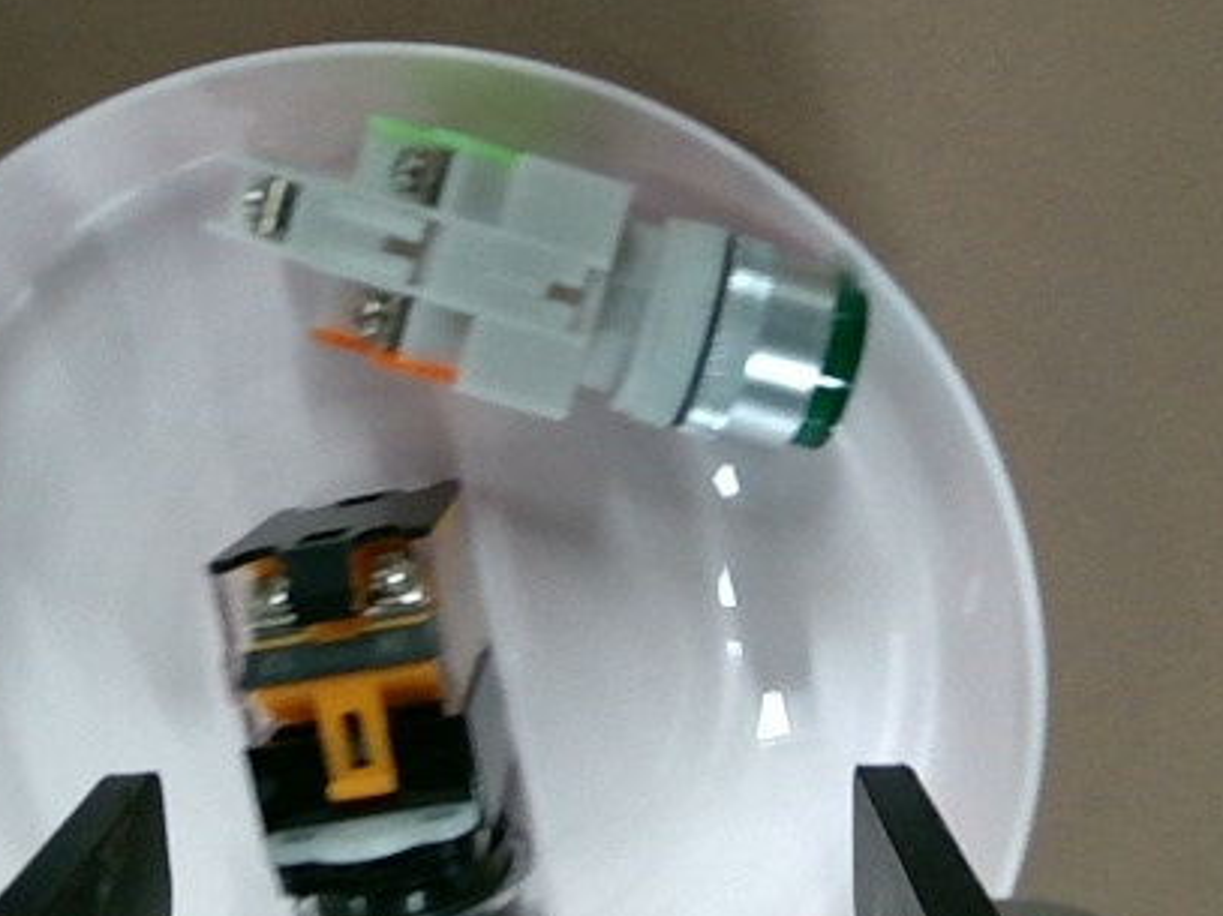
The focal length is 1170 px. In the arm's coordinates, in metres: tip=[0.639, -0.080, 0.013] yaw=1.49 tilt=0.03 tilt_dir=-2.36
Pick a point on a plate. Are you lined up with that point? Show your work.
Plate: at (10, 512)
Where the gripper would land: (510, 787)
Offset right in the image ≈ -0.077 m
Offset up in the image ≈ 0.036 m
Image right, in the arm's axes = (cos(yaw), sin(yaw)) = (cos(1.49), sin(1.49)) = (0.081, 0.997)
Image up, in the arm's axes = (-sin(yaw), cos(yaw)) = (-0.997, 0.081)
Move = offset right × image right + offset up × image up = -0.077 × (0.081, 0.997) + 0.036 × (-0.997, 0.081) = (-0.042, -0.074) m
Target = tip + move = (0.639, -0.080) + (-0.042, -0.074) = (0.597, -0.154) m
Distance to move = √((-0.042)² + (-0.074)²) = 0.085 m
Lined up (within 0.02 m)? 0.085 ≥ 0.02, so no
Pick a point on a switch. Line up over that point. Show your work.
Switch: at (536, 286)
Where the gripper would land: (510, 787)
Offset right in the image ≈ 0.006 m
Offset up in the image ≈ 0.071 m
Image right, in the arm's axes = (cos(yaw), sin(yaw)) = (cos(1.49), sin(1.49)) = (0.081, 0.997)
Image up, in the arm's axes = (-sin(yaw), cos(yaw)) = (-0.997, 0.081)
Move = offset right × image right + offset up × image up = 0.006 × (0.081, 0.997) + 0.071 × (-0.997, 0.081) = (-0.070, 0.012) m
Target = tip + move = (0.639, -0.080) + (-0.070, 0.012) = (0.569, -0.068) m
Distance to move = √((-0.070)² + 0.012²) = 0.071 m
Lined up before moving (within 0.02 m)? 0.071 ≥ 0.02, so no
